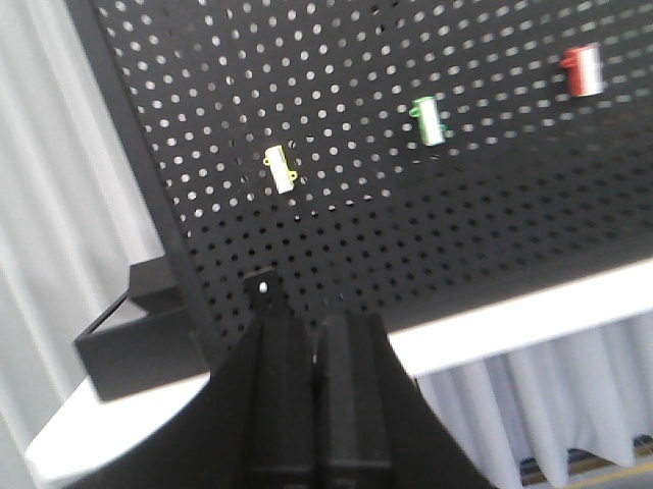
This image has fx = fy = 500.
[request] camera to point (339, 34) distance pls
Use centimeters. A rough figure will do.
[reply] Around 40 centimeters.
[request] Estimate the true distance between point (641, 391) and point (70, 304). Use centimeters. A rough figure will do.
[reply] Around 137 centimeters.
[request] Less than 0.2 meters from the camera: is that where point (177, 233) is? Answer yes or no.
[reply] No.
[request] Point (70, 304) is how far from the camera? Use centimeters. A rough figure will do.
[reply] Around 118 centimeters.
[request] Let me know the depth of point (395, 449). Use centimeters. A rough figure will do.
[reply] Around 7 centimeters.
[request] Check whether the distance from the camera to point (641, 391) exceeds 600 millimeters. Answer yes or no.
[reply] Yes.
